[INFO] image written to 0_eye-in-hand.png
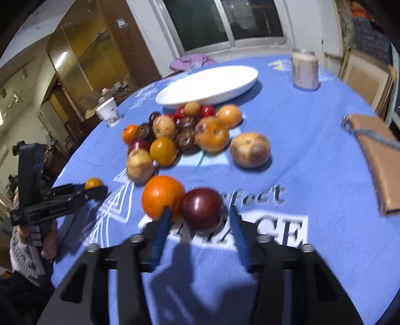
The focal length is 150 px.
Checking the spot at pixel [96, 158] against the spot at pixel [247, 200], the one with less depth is the spot at pixel [247, 200].
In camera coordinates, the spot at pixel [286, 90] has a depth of 263 millimeters.
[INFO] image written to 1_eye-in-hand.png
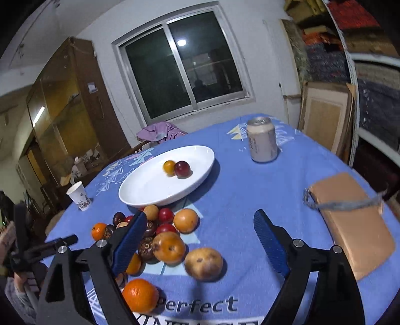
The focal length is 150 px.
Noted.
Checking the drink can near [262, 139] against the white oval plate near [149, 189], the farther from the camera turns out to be the white oval plate.
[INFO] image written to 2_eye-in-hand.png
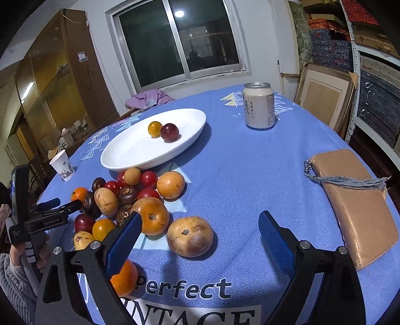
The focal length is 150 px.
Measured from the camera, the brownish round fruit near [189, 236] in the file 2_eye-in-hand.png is 128 millimeters away.
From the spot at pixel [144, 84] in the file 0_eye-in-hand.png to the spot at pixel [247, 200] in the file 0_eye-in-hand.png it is 1444 millimeters.
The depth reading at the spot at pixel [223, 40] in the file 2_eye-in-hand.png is 1053 millimeters.
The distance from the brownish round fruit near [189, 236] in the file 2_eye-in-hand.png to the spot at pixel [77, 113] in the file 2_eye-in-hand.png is 1546 millimeters.
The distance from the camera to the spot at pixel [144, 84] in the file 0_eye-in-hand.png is 1189 millimeters.
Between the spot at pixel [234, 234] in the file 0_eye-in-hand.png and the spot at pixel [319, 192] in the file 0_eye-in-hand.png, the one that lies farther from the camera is the spot at pixel [319, 192] in the file 0_eye-in-hand.png.
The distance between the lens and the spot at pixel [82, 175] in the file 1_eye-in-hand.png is 1148 millimeters.
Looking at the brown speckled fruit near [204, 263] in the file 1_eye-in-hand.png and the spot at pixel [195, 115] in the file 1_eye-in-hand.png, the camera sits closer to the brown speckled fruit near [204, 263] in the file 1_eye-in-hand.png.
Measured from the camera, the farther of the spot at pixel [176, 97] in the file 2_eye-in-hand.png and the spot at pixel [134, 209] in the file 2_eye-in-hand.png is the spot at pixel [176, 97] in the file 2_eye-in-hand.png.
